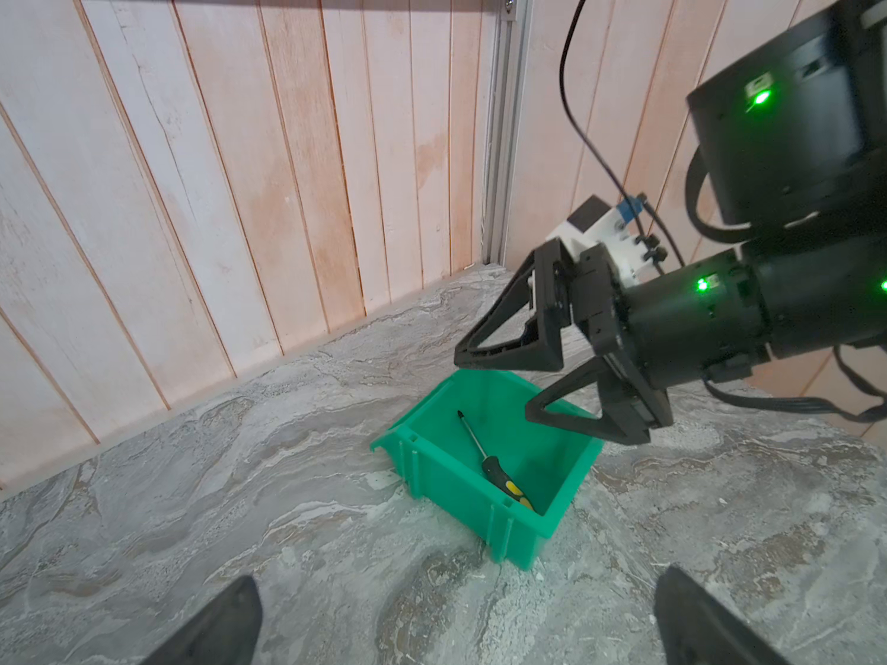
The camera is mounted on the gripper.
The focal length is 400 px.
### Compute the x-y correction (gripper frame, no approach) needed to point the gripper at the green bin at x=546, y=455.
right: 82 millimetres / down: 167 millimetres

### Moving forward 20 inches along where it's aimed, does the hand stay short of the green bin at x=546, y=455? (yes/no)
no

